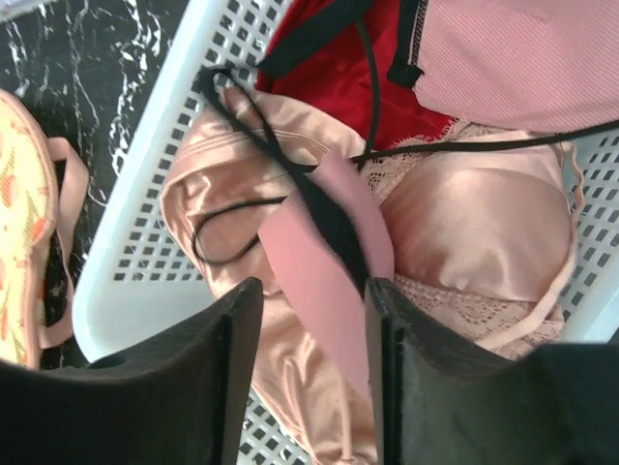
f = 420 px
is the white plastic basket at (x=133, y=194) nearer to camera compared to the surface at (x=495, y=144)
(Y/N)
N.
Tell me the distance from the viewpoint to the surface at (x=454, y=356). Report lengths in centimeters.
7.3
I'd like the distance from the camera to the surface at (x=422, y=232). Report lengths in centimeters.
20.9
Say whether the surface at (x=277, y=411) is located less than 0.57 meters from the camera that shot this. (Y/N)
Y.
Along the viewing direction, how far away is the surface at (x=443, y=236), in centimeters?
20.2
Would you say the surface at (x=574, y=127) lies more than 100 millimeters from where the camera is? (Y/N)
Y.
